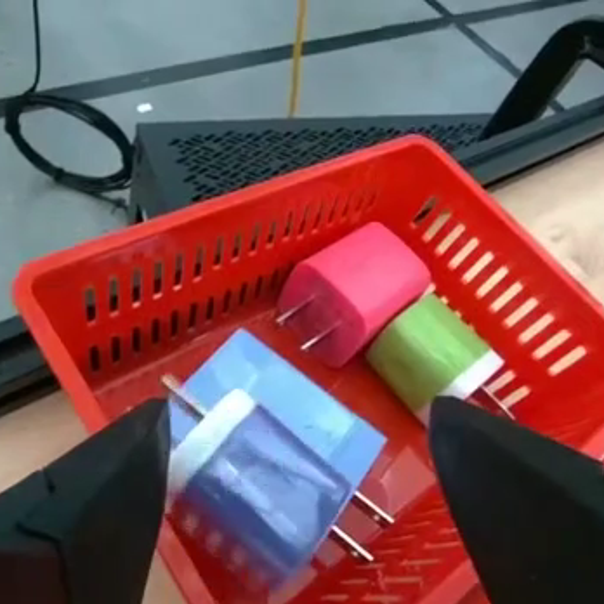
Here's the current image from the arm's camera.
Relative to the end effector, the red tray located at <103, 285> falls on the left.
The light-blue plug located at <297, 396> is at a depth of 16.1 cm.
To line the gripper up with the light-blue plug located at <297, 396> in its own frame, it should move 0.5 cm to the right and 2.1 cm down.
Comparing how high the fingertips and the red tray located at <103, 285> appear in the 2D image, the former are lower.
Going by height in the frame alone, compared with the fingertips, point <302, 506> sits lower.
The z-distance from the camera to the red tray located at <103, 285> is 14.5 cm.
